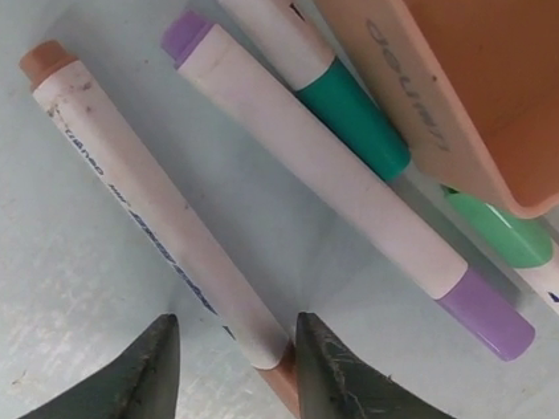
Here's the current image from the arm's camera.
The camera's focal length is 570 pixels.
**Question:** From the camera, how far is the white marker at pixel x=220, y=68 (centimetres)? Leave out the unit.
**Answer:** 12.0

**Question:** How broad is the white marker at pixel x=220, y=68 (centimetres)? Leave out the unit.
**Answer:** 1.2

